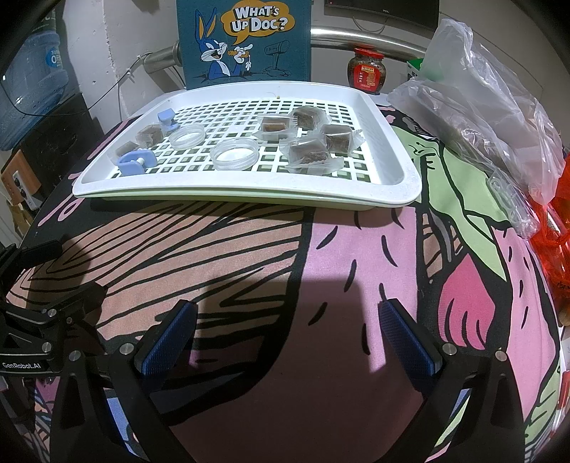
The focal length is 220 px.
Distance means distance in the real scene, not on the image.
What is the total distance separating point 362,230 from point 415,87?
0.289m

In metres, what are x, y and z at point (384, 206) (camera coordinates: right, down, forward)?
(0.056, -0.019, 0.116)

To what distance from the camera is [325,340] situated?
10.3 centimetres

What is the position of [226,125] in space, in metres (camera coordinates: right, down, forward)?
(-0.070, -0.132, 0.224)

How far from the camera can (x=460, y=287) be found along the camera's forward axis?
0.373ft

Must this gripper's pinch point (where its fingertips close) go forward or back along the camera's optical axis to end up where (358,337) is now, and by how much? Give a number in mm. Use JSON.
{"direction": "back", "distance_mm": 27}

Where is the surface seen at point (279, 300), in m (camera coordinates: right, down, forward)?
(-0.004, 0.034, 0.117)

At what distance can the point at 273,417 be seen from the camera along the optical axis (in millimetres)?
79

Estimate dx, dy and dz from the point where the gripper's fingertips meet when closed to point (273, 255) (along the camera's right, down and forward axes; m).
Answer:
(-0.009, -0.026, 0.005)

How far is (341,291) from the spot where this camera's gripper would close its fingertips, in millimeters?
33

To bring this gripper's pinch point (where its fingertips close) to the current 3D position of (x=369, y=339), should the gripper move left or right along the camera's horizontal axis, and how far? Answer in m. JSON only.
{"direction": "right", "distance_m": 0.043}

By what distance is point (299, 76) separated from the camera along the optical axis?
13.10 inches

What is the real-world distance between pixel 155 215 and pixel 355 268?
157mm

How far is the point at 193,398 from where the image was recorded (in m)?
0.082

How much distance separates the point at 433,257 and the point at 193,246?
6.53 inches

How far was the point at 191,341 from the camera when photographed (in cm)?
10.1

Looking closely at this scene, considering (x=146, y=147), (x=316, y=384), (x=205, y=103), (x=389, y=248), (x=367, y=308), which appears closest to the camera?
(x=316, y=384)

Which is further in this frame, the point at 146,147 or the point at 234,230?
the point at 146,147

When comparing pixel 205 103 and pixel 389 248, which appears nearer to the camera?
pixel 389 248

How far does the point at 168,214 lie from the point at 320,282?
0.416 ft

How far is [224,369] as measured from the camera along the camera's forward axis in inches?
3.67

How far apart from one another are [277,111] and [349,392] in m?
0.288

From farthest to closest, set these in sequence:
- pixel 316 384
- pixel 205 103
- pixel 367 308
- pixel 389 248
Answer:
pixel 205 103 > pixel 389 248 > pixel 367 308 > pixel 316 384

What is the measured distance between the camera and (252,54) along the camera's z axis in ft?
1.003

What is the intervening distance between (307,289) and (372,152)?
0.144 metres

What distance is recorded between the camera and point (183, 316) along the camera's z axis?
3.47 inches

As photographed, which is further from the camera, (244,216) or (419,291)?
(244,216)
